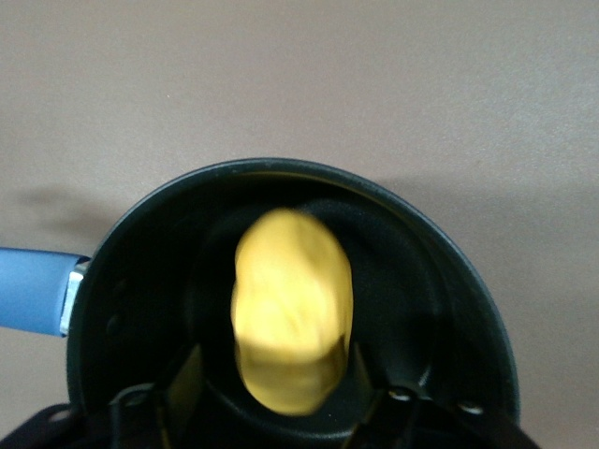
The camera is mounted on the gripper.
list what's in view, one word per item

pot, potato, handle, gripper

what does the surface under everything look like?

It's a plain, smooth beige-grey surface.

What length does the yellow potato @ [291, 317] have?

0.081 metres

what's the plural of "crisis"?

The plural of "crisis" is "crises".

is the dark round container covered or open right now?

It's open, with no lid on it.

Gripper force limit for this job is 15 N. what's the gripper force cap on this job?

15 N

